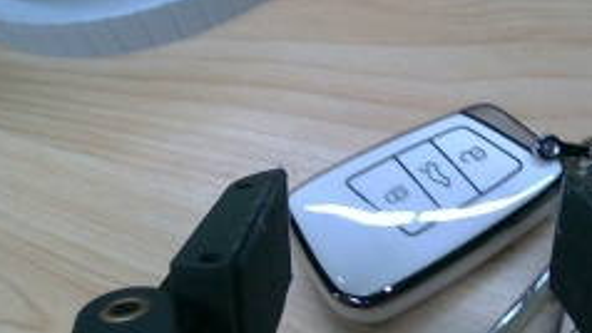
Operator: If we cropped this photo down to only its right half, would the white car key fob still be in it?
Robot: Yes
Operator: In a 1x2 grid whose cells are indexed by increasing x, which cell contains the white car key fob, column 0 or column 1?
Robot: Column 1
